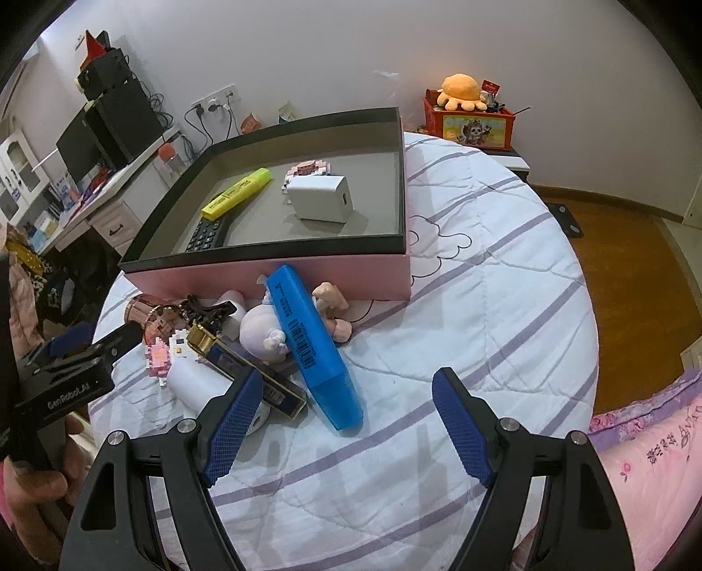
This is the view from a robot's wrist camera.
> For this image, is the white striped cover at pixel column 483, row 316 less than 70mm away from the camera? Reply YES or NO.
NO.
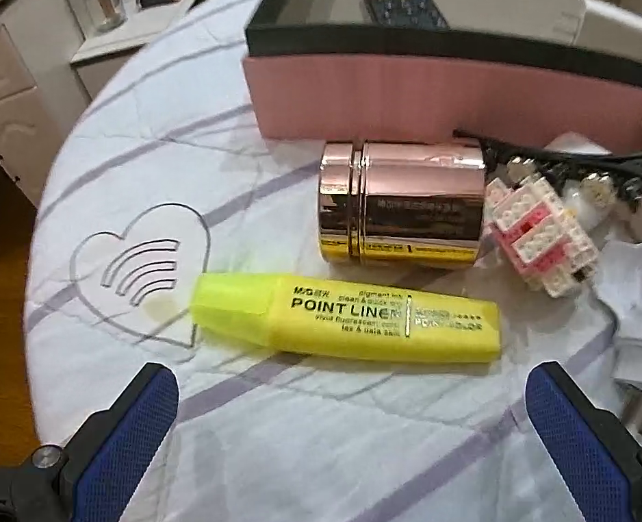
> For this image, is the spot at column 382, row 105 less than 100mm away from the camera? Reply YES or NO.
NO.
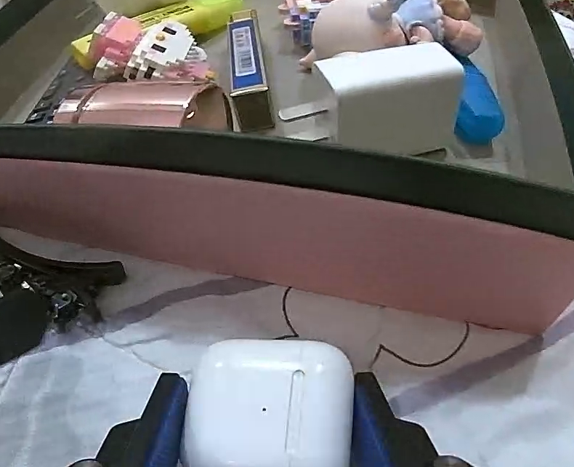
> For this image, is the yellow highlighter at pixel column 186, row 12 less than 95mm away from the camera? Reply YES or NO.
NO.
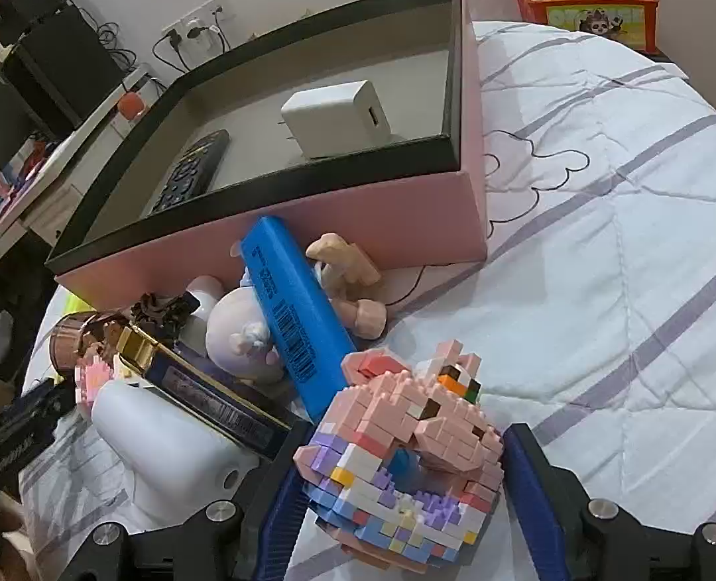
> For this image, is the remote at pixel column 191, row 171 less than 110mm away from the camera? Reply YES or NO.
NO.
